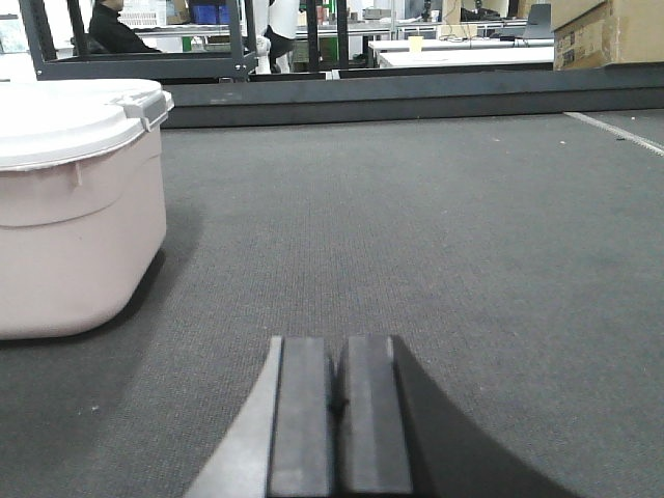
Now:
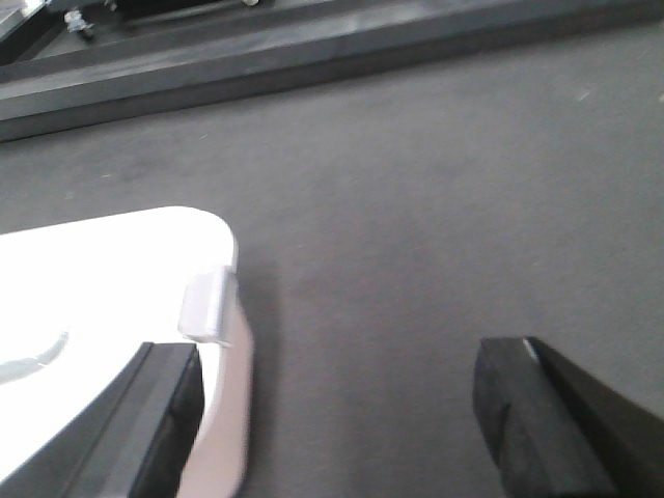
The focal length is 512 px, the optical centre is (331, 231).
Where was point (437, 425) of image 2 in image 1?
[334, 291]
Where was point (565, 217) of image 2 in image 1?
[474, 191]
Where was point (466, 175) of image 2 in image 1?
[393, 170]
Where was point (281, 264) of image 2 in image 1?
[210, 206]
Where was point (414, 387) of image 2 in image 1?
[318, 271]
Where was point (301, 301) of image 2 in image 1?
[223, 225]
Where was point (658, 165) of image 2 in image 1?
[554, 170]
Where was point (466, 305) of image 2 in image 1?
[378, 230]
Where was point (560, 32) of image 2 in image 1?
[483, 110]
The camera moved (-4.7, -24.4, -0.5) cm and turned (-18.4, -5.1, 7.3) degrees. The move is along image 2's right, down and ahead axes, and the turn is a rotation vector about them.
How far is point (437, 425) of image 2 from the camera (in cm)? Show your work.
In image 1: (334, 291)
Lens distortion: small
With the camera's turn undone = (334, 291) rotated by (18.4, 5.1, -7.3) degrees = (377, 121)
Disparity in y = 121 - 425 = -304 px
Pixels from centre = 121 - 231 = -110 px
Depth = (focal length * move down - pixels from centre * move ahead) / disparity = (512 * (-24.4) - (-110) * (-0.5)) / (-304) = (-12492.8 - 55) / (-304) = -12547.8 / (-304) = 41.3 cm
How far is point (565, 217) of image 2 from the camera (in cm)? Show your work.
In image 1: (474, 191)
Lens distortion: small
With the camera's turn undone = (474, 191) rotated by (18.4, 5.1, -7.3) degrees = (522, -13)
Disparity in y = -13 - 217 = -230 px
Pixels from centre = -13 - 231 = -244 px
Depth = (focal length * move down - pixels from centre * move ahead) / disparity = (512 * (-24.4) - (-244) * (-0.5)) / (-230) = (-12492.8 - 122) / (-230) = -12614.8 / (-230) = 54.8 cm
